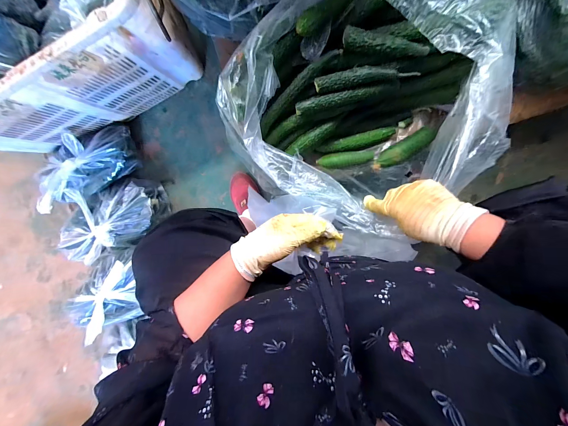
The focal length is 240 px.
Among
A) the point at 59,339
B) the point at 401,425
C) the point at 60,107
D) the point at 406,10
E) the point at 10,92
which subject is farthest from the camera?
the point at 59,339

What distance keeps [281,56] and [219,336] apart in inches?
18.71

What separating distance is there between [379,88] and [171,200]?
27.76 inches

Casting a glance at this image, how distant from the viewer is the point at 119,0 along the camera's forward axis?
0.416m

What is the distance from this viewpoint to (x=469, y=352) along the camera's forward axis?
15.6 cm

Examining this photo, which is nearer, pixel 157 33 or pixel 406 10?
pixel 406 10

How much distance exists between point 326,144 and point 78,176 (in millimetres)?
743

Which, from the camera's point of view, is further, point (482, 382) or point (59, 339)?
point (59, 339)

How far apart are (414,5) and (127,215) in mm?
853

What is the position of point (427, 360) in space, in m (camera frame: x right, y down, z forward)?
(0.095, 0.097, 0.159)

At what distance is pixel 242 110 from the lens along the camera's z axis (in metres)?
0.459

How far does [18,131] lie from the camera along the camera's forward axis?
0.628 m

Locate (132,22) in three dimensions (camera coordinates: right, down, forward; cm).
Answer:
(-29.3, -36.7, 46.4)

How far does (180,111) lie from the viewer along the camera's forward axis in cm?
79.6

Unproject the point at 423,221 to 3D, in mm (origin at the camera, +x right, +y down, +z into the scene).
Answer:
(192, 12, 332)

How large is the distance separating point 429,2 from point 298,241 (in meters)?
0.420

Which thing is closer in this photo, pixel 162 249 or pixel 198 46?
pixel 162 249

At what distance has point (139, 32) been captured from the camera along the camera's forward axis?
1.632 ft

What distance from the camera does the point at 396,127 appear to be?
0.585m

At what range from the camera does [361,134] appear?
567 millimetres

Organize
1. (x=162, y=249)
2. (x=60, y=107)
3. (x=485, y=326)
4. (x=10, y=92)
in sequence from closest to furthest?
(x=485, y=326) < (x=162, y=249) < (x=10, y=92) < (x=60, y=107)

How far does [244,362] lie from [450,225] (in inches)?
11.45

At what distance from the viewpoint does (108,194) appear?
31.48 inches
